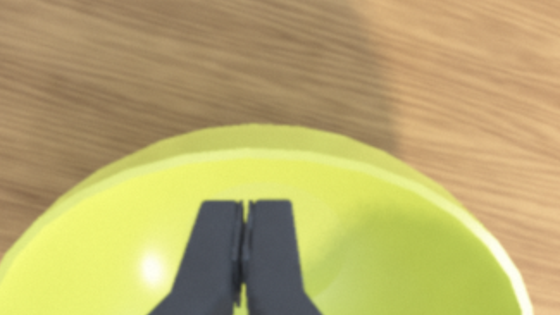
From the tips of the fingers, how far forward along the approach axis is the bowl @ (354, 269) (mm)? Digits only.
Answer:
99
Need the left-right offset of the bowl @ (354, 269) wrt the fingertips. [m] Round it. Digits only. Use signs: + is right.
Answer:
+0.04
